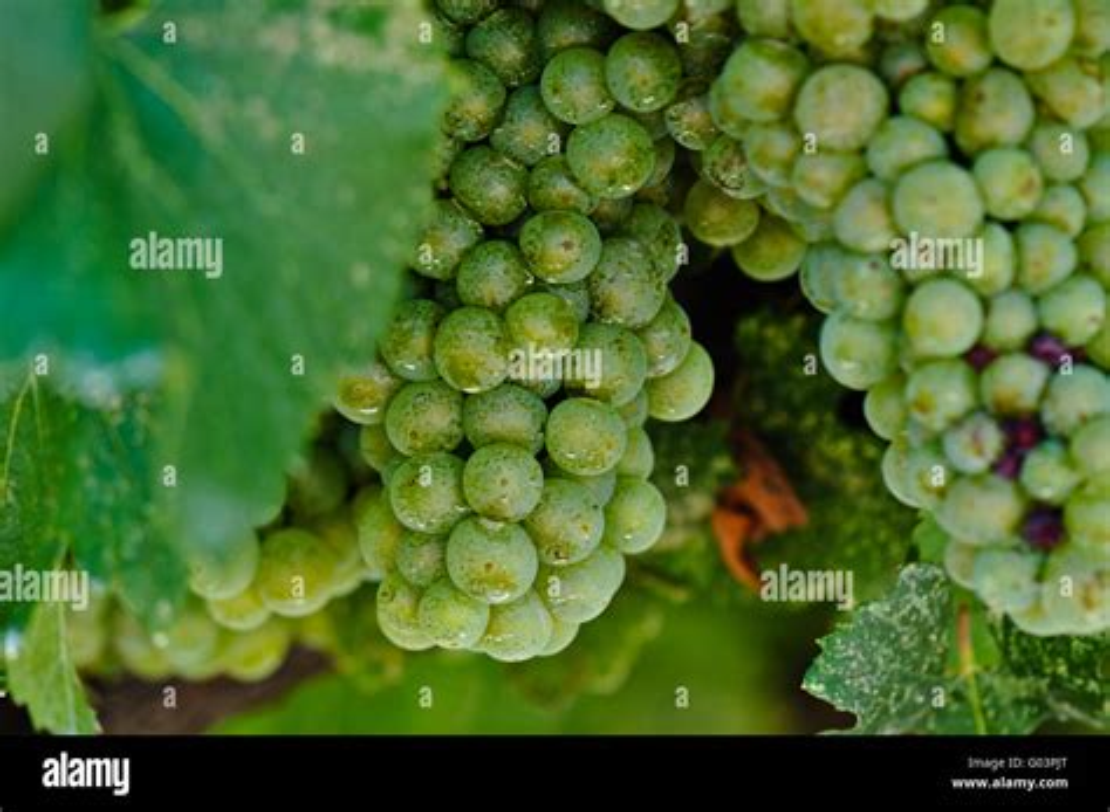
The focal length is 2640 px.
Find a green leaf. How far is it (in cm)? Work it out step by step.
Pixel: (888, 656)
Edges: (853, 731), (942, 574)
Size in pixels = √((942 - 853)² + (731 - 574)²) = 180 px
Real size ≈ 3.0 cm
Depth = focal length · real size / size in pixels = 2640 · 3.0 / 180 = 44.0 cm
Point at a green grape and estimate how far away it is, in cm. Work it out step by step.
Pixel: (839, 113)
Edges: (795, 120), (886, 94)
Size in pixels = √((886 - 795)² + (120 - 94)²) = 95 px
Real size ≈ 1.4 cm
Depth = focal length · real size / size in pixels = 2640 · 1.4 / 95 = 38.9 cm
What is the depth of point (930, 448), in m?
0.383
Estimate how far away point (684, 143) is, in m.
0.407
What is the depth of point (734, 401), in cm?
49.4
